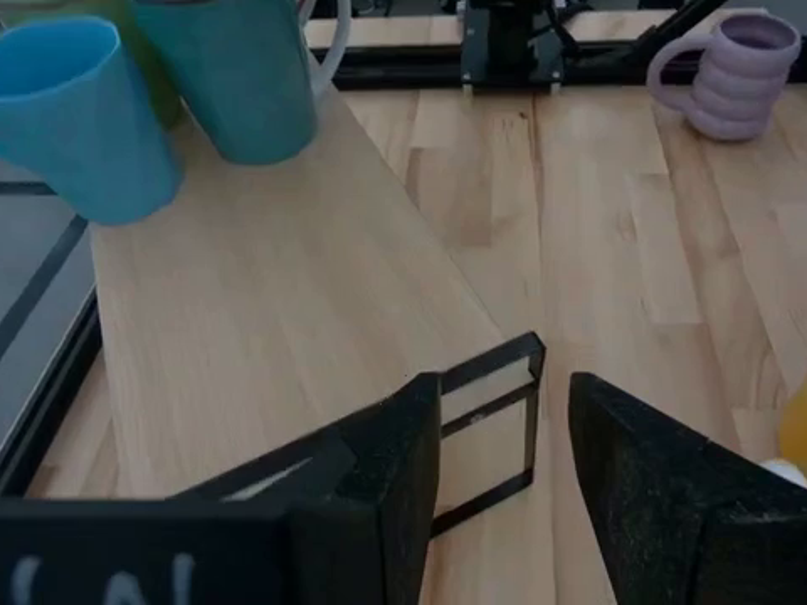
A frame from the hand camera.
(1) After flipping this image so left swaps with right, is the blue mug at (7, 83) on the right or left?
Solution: Right
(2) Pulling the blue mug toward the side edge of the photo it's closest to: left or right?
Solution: Left
